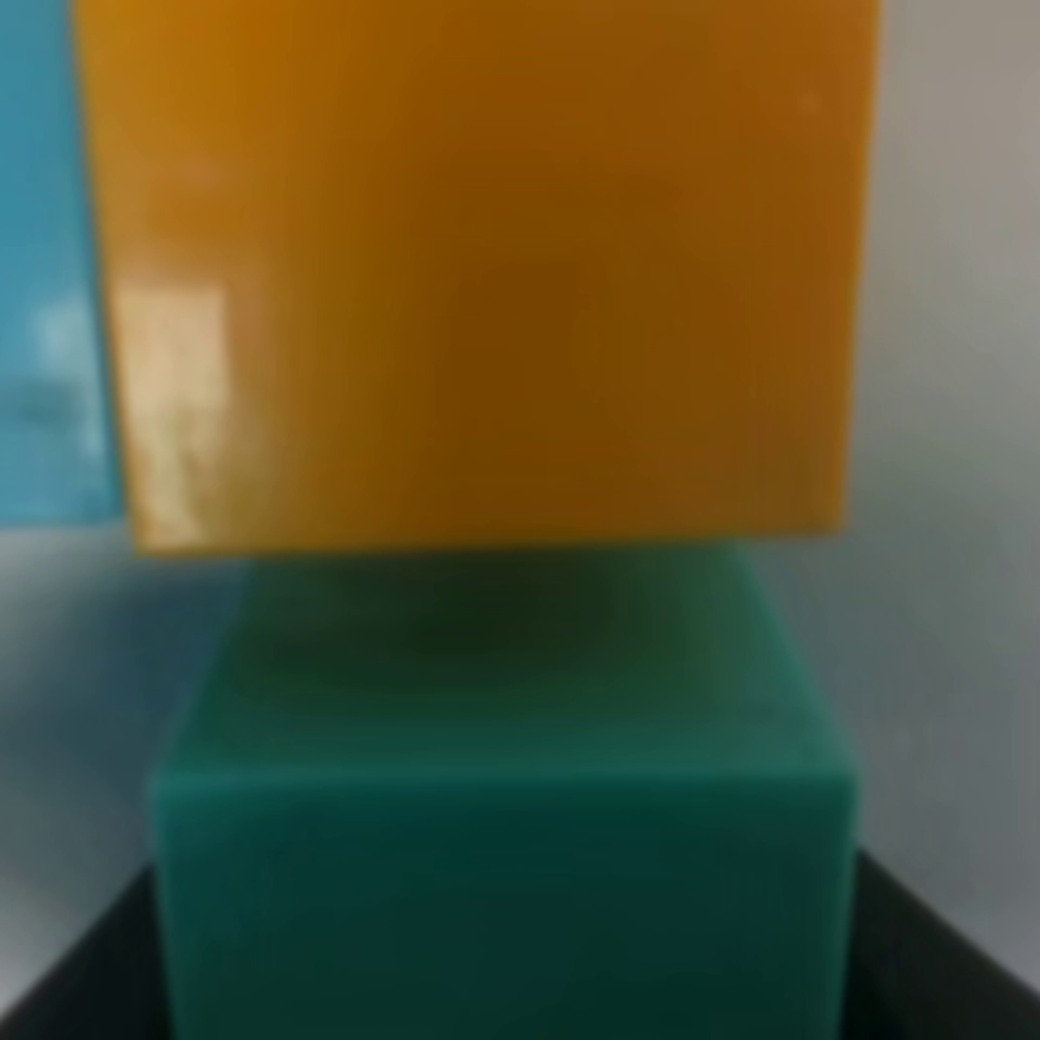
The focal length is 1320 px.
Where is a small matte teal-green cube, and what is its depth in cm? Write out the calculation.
Position in the image: (499, 848)
Opposite edges: (154, 793), (854, 793)
Apparent size = 854 - 154 = 700 px
Actual size ≈ 3.9 cm
Depth = focal length · actual size / apparent size = 1320 · 3.9 / 700 = 7.4 cm
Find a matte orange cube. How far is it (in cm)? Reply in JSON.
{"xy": [477, 261], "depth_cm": 6.8}
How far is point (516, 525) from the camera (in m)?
0.072
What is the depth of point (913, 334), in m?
0.104
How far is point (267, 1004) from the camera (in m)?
0.077
